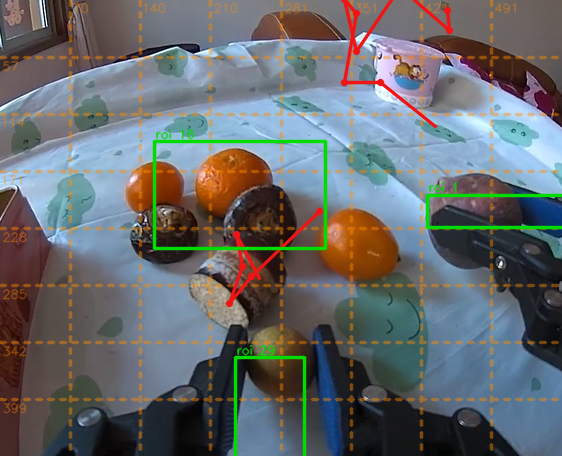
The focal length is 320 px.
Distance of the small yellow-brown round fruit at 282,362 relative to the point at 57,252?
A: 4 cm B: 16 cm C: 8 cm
B
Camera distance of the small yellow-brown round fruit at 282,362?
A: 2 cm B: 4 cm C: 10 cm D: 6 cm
C
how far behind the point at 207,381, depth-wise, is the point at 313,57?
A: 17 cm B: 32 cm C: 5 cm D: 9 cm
B
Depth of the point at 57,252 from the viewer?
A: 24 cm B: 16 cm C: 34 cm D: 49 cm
B
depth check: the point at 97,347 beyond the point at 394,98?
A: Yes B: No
B
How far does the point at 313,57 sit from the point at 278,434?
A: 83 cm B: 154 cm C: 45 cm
C
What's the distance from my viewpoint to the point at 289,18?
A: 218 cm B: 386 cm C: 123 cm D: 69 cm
C
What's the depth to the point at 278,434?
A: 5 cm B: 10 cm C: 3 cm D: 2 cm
B
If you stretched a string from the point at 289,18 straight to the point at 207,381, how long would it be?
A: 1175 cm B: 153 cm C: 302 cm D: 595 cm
B
